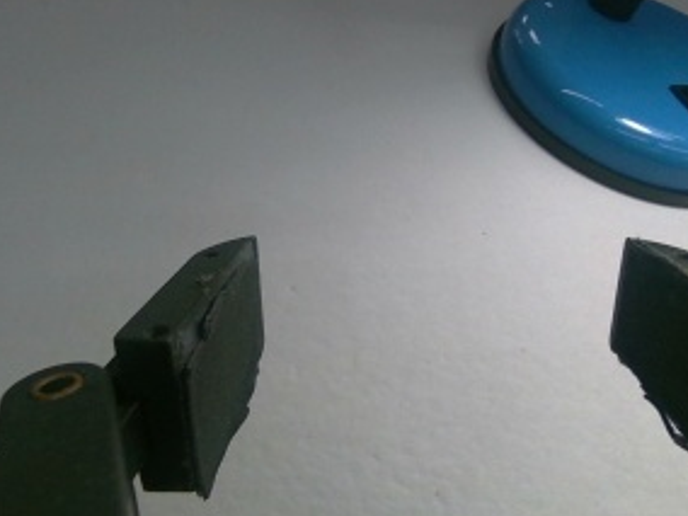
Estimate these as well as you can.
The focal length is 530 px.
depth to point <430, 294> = 16.9 cm
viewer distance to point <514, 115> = 22.9 cm
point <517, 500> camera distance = 13.4 cm
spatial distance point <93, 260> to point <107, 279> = 0.9 cm
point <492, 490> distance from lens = 13.4 cm
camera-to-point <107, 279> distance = 15.7 cm
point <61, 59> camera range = 21.1 cm
